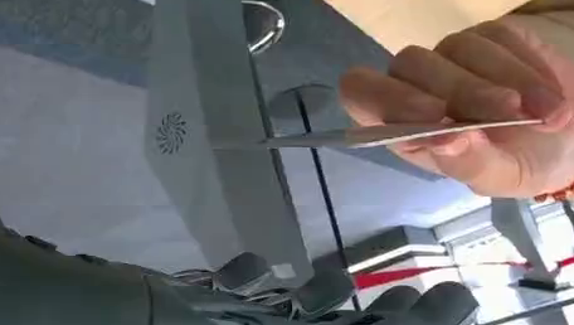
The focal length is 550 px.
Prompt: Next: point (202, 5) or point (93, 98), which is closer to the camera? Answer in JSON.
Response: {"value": "point (202, 5)"}

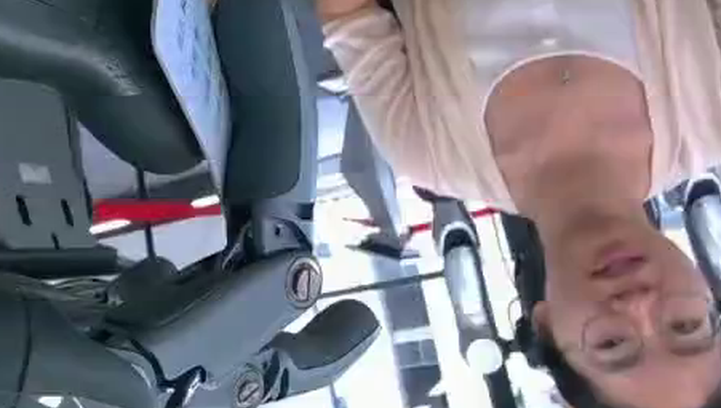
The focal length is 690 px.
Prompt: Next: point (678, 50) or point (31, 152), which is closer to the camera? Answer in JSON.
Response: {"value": "point (678, 50)"}

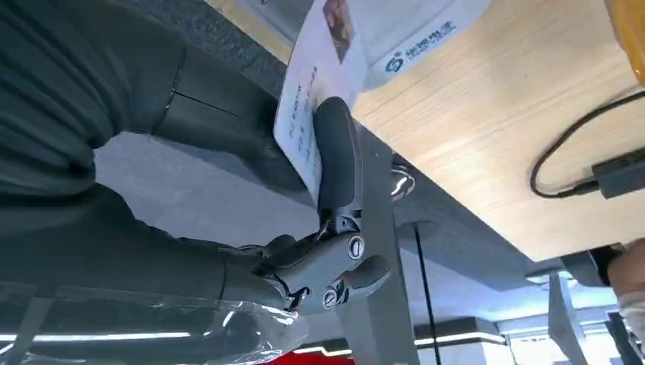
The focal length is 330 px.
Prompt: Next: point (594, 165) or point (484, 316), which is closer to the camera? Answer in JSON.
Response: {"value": "point (594, 165)"}

